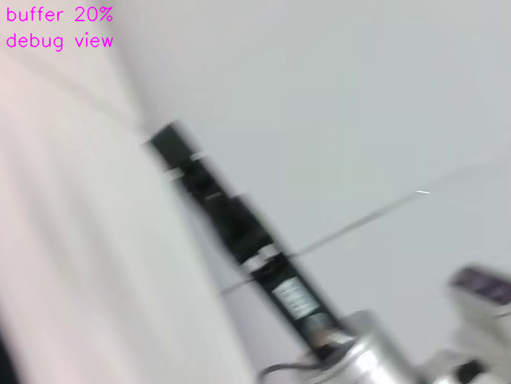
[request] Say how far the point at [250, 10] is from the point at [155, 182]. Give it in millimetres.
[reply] 215 mm
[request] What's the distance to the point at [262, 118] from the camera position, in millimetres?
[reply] 720 mm
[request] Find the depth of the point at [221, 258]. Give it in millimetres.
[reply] 716 mm
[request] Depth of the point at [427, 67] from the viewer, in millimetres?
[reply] 690 mm
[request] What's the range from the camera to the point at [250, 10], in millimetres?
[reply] 732 mm
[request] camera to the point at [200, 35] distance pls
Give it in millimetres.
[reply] 742 mm
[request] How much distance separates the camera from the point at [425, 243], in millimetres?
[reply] 681 mm
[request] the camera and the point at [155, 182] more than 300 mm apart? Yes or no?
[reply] yes
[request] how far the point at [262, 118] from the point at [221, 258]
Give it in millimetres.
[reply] 154 mm
